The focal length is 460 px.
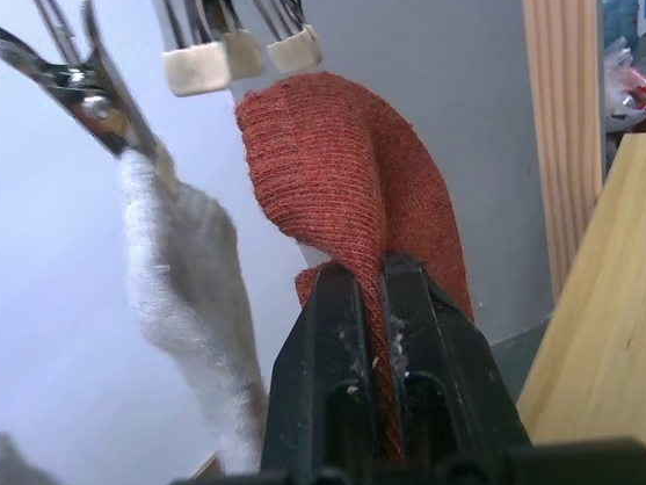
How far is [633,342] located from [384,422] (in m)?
0.240

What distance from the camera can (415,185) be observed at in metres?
0.120

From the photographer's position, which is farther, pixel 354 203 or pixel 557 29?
pixel 557 29

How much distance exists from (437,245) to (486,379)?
0.058 metres

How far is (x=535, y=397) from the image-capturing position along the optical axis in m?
0.243

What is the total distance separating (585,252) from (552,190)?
3.27 inches

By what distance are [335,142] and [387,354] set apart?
0.049 meters

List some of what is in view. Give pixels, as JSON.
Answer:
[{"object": "metal clip", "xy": [75, 84]}]

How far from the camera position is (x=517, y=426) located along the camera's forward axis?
61mm

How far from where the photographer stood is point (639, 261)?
0.288 meters

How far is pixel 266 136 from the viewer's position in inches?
4.02

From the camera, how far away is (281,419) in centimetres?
6.5

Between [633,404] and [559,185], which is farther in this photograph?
[559,185]

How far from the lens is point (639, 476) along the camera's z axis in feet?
0.146

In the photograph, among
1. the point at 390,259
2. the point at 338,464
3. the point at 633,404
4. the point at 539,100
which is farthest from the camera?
the point at 539,100

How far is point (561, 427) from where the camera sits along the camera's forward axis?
22.6cm

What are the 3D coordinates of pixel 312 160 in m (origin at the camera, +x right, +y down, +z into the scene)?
(-0.002, -0.017, 0.096)

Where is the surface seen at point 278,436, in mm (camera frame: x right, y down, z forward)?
(-6, 27, 64)
